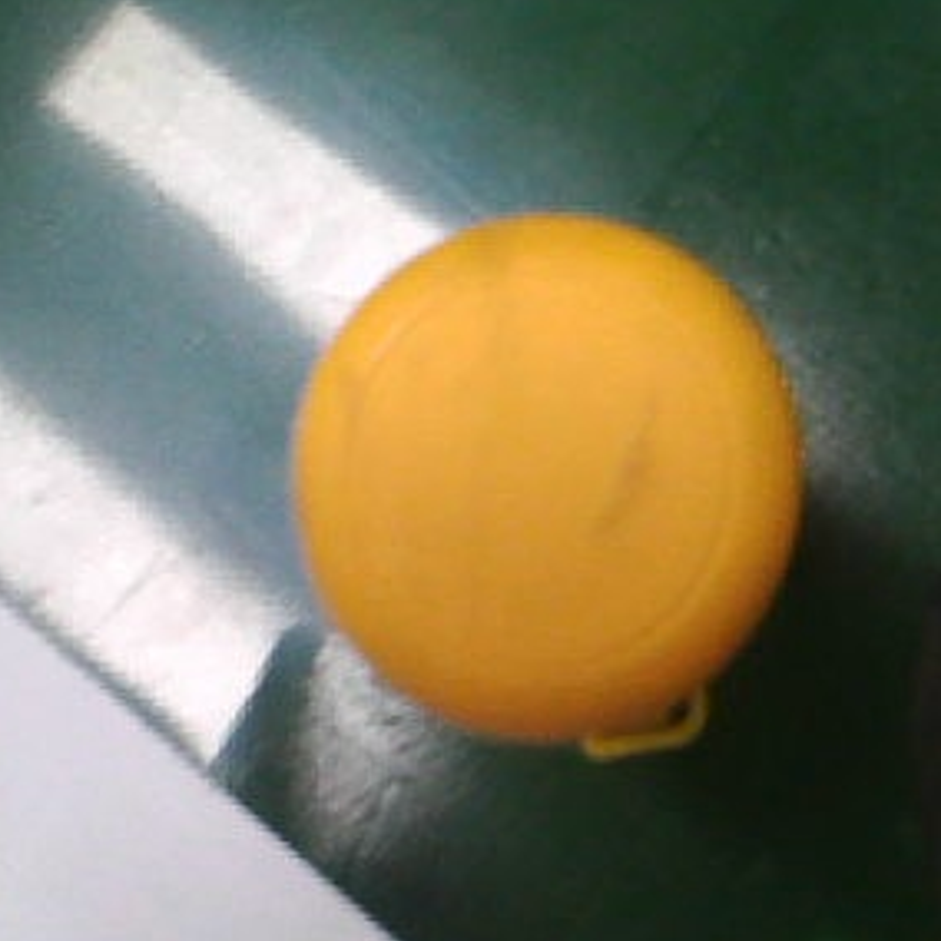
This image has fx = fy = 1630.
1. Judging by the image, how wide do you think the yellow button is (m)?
0.039
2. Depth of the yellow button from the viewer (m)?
0.120
